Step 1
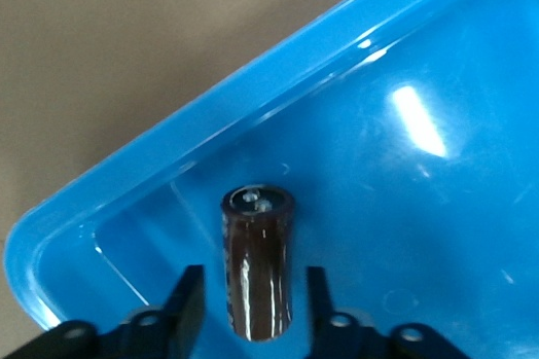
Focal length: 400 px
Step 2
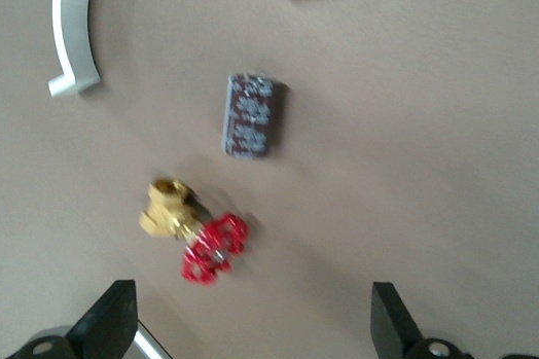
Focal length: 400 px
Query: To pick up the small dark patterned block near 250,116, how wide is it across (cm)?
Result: 2.7
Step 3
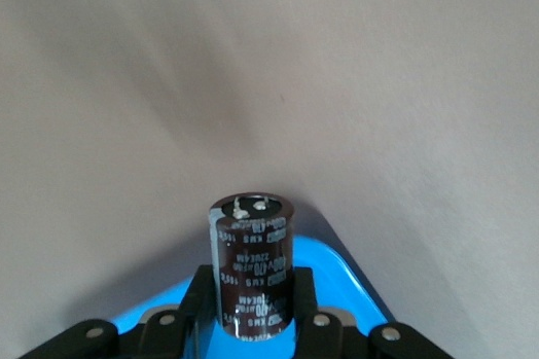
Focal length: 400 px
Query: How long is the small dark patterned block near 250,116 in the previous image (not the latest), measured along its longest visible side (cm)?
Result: 4.7
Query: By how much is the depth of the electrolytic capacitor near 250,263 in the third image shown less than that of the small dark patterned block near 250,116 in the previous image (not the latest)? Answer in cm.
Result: 9.7
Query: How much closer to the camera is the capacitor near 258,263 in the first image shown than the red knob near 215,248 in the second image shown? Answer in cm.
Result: 10.0
